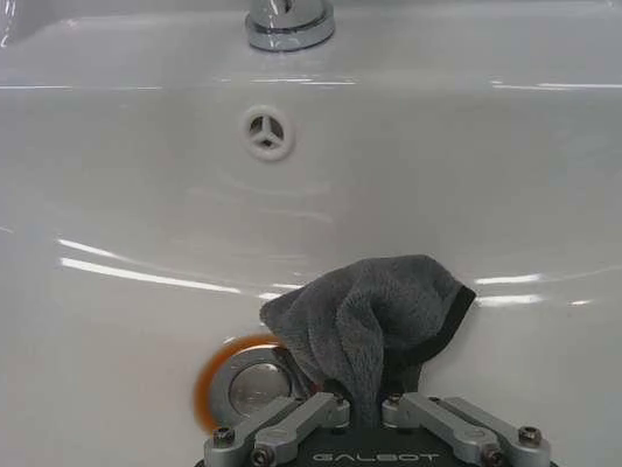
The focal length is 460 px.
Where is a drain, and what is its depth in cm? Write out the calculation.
Pixel: (266, 129)
Opposite edges: (267, 106), (267, 160)
Span in pixels = 160 - 106 = 54 px
Actual span ≈ 2.8 cm
Depth = focal length · actual span / span in pixels = 460 · 2.8 / 54 = 23.9 cm
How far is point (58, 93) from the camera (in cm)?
25.1
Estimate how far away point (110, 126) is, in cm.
25.5
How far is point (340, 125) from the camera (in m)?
0.232
